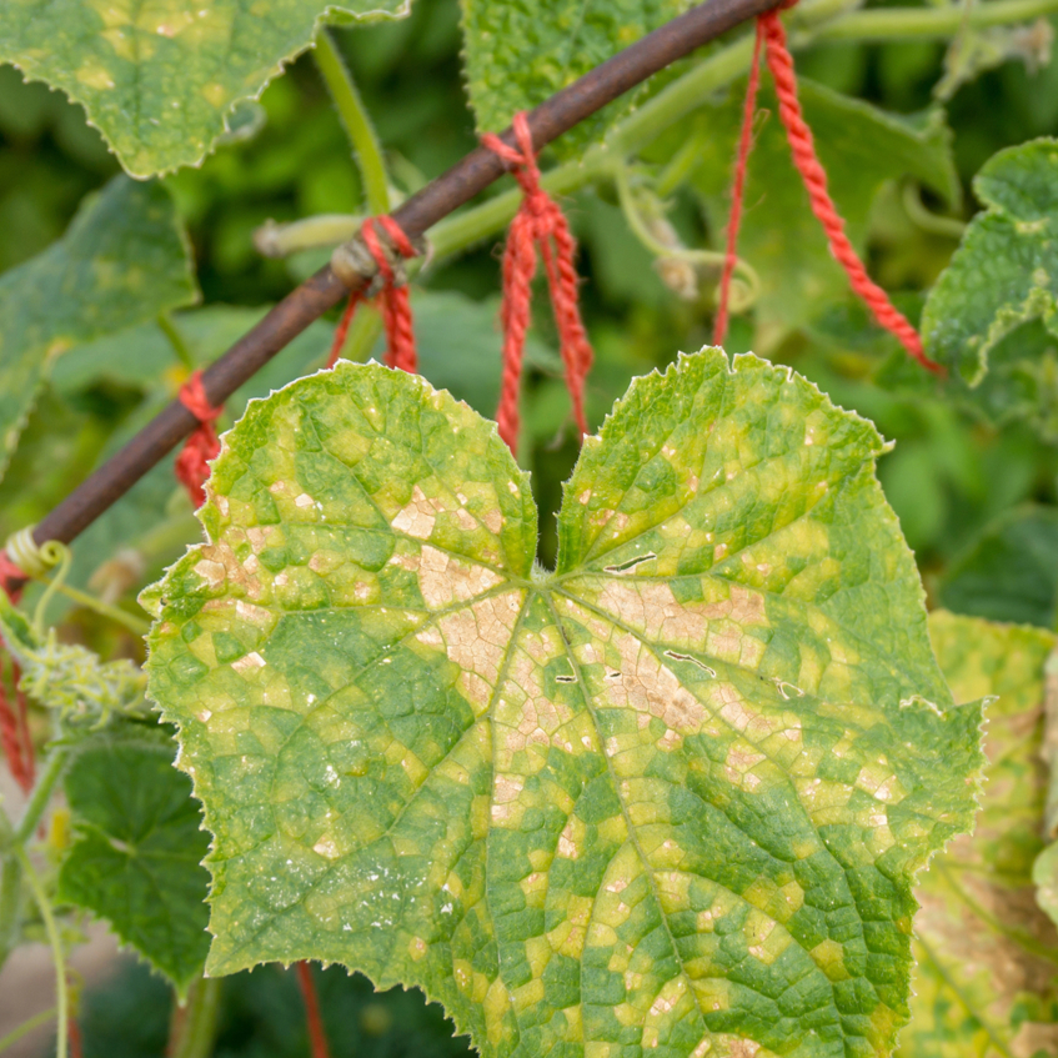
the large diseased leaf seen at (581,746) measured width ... 6.2in
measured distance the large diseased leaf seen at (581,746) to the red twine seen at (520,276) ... 3.8in
